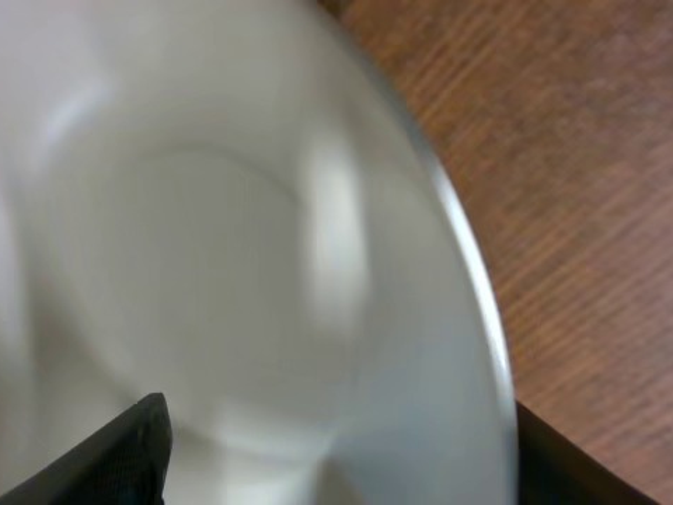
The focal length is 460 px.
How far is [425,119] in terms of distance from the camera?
112 mm

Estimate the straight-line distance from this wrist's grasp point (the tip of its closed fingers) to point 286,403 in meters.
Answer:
0.055

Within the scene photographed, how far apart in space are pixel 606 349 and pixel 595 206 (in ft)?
0.105

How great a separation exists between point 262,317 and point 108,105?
85 mm

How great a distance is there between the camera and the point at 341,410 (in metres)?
0.140

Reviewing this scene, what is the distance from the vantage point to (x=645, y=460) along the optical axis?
0.104 m

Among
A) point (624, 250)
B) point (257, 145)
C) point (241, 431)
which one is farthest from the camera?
point (241, 431)

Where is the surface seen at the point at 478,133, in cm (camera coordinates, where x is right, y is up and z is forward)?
(3.3, 2.8, 10.8)

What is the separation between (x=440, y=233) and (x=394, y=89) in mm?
38

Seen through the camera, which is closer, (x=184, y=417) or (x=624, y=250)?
(x=624, y=250)

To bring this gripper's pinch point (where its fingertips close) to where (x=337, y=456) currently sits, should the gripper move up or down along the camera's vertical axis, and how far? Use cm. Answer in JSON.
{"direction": "down", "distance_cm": 2.9}

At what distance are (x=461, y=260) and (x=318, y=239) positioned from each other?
4.1 centimetres

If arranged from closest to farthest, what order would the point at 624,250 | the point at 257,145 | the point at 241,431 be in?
the point at 624,250
the point at 257,145
the point at 241,431

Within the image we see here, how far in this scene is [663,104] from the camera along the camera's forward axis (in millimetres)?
94

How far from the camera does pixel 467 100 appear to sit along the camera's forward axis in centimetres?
10.8

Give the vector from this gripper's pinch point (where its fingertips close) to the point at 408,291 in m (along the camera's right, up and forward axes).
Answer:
(0.025, 0.024, 0.030)

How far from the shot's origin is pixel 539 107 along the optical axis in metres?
0.102

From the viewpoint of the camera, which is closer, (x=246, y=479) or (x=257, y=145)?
(x=257, y=145)

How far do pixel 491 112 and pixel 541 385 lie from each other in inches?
2.56

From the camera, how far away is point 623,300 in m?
0.101

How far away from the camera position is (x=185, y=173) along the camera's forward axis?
0.473ft

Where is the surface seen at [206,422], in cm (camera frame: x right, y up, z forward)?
(-4.6, -6.1, 15.9)

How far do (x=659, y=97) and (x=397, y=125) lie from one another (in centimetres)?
5.5

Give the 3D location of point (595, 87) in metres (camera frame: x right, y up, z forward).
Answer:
(0.054, 0.035, 0.097)

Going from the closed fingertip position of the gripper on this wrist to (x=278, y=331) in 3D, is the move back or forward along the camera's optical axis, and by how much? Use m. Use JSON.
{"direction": "forward", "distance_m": 0.050}

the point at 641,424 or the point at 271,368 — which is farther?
the point at 271,368

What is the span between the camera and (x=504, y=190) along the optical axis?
108mm
